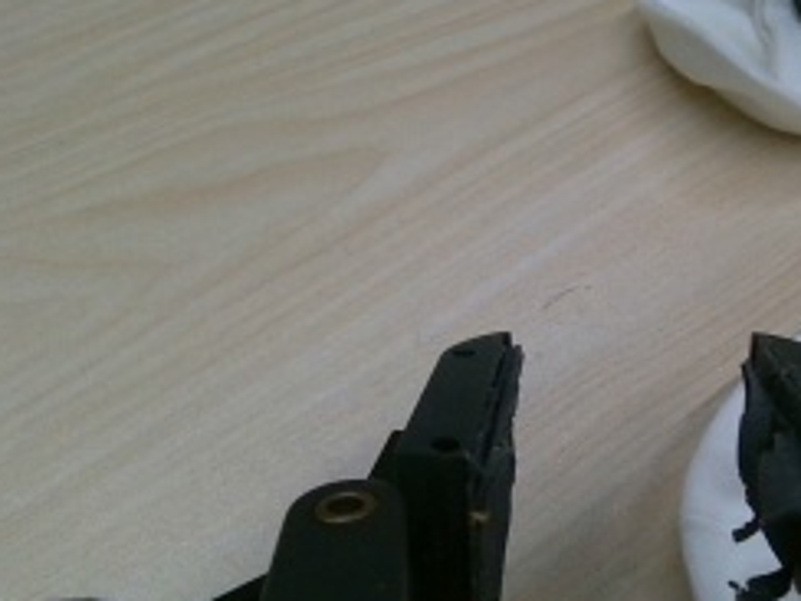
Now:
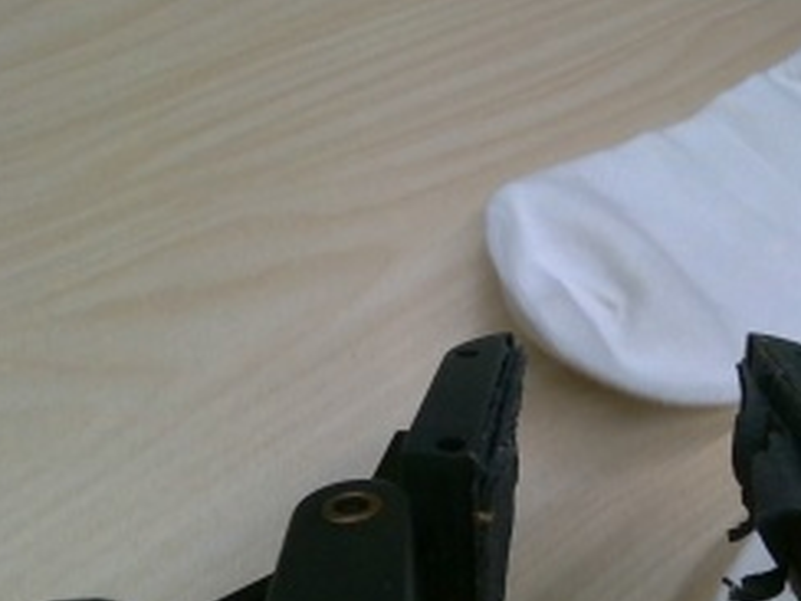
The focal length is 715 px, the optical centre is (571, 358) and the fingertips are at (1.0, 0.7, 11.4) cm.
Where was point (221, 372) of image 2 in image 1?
[214, 266]
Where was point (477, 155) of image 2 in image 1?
[468, 61]
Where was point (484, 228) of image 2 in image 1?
[475, 128]
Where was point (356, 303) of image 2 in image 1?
[348, 200]
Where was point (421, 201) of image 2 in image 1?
[412, 105]
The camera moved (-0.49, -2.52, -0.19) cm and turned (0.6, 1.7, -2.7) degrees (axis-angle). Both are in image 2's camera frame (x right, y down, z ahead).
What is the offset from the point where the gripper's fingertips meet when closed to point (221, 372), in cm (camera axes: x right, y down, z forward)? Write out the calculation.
In image 1: (214, 266)
Lens distortion: small
Without the rotation = (214, 266) rotated by (-0.6, -1.7, 2.7) degrees = (192, 255)
Shift in y = 255 - 372 = -117 px
Pixels from centre = 255 - 358 = -103 px
Depth = (focal length · move down - pixels from centre · move ahead) / shift = (715 · (-2.52) - (-103) · (-0.19)) / (-117) = (-1801.8 - 19.57) / (-117) = -1821.37 / (-117) = 15.6 cm
Right of the camera = (x - centre x) · depth / focal length = (221 - 571) · 15.6 / 715 = -7.6 cm
Down from the camera = (y - centre y) · depth / focal length = (372 - 358) · 15.6 / 715 = 0.3 cm
Offset = (right, down, depth) - fingertips = (-7.6, 0.3, 15.6) - (1.0, 0.7, 11.4) = (-8.6, -0.4, 4.2) cm
Between the fingers? no
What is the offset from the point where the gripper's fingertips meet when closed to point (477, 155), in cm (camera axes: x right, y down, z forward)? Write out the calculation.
In image 1: (468, 61)
Lens distortion: small
Without the rotation = (468, 61) rotated by (-0.6, -1.7, 2.7) degrees = (461, 63)
Shift in y = 63 - 155 = -92 px
Pixels from centre = 63 - 358 = -295 px
Depth = (focal length · move down - pixels from centre · move ahead) / shift = (715 · (-2.52) - (-295) · (-0.19)) / (-92) = (-1801.8 - 56.05) / (-92) = -1857.85 / (-92) = 20.2 cm
Right of the camera = (x - centre x) · depth / focal length = (477 - 571) · 20.2 / 715 = -2.7 cm
Down from the camera = (y - centre y) · depth / focal length = (155 - 358) · 20.2 / 715 = -5.7 cm
Offset = (right, down, depth) - fingertips = (-2.7, -5.7, 20.2) - (1.0, 0.7, 11.4) = (-3.7, -6.4, 8.8) cm
Between the fingers? no
